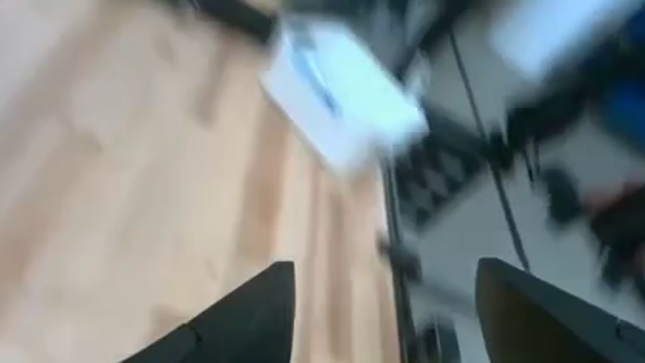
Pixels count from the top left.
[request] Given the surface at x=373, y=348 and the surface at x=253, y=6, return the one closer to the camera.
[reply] Looks like the surface at x=373, y=348.
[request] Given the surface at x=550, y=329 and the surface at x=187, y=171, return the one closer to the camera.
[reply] Looks like the surface at x=550, y=329.
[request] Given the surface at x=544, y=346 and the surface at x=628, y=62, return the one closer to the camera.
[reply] Looks like the surface at x=544, y=346.
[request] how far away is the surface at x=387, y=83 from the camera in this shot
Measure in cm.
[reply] Close to 66.7 cm.
